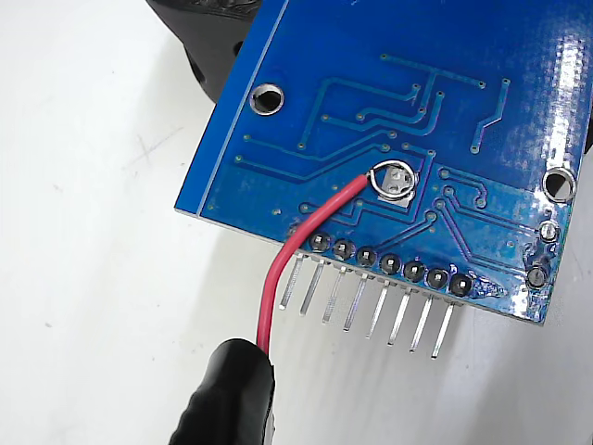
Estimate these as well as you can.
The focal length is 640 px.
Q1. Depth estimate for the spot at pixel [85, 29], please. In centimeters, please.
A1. The spot at pixel [85, 29] sits about 26.5 centimeters away.

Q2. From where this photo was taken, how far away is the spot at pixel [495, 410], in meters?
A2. I'd estimate 0.198 meters.

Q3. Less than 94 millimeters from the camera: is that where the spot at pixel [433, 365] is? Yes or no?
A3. no

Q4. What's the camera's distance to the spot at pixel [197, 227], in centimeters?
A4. That's 23.0 centimeters.

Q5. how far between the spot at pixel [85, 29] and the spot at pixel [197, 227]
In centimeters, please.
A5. Best guess: 11.7 centimeters.

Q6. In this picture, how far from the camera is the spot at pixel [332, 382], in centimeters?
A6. Around 20.9 centimeters.

